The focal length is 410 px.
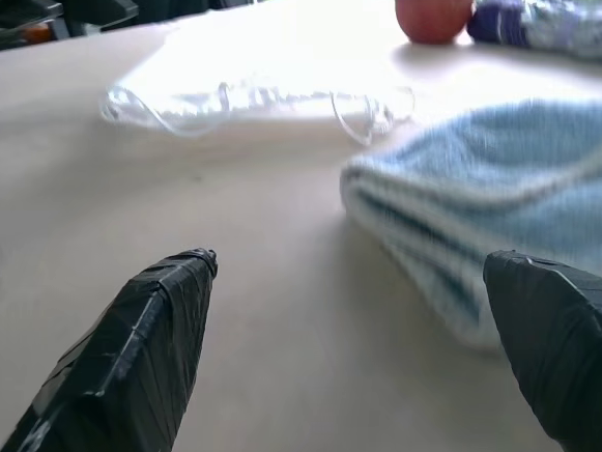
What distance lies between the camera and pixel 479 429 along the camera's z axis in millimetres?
110

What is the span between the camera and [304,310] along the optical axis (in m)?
0.156

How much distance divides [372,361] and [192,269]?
7.5 cm

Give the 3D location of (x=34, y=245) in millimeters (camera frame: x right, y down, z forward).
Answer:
(-132, 10, 205)

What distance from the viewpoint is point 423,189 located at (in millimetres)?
164

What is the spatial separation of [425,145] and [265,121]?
143mm

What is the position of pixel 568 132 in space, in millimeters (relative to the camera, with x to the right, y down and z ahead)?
(114, -40, 172)

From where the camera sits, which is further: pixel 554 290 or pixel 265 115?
pixel 265 115

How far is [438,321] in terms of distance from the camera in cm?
14.4

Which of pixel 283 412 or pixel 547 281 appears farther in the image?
pixel 283 412

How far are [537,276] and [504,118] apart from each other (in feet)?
0.446

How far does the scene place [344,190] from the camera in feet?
0.665

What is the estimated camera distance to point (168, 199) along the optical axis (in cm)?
23.0

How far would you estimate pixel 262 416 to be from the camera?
12.2 cm

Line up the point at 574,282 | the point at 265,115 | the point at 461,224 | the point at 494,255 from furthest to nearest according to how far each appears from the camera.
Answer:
the point at 265,115
the point at 461,224
the point at 494,255
the point at 574,282

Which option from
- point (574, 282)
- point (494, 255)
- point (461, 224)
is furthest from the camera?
point (461, 224)

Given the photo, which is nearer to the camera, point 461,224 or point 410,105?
point 461,224

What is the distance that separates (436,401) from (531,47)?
41.9 cm

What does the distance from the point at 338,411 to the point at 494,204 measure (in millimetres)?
90

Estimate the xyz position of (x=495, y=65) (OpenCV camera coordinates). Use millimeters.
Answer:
(186, -152, 388)

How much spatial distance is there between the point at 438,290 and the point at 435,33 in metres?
0.389

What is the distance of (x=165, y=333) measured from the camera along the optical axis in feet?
0.224

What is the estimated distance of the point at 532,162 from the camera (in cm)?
16.7
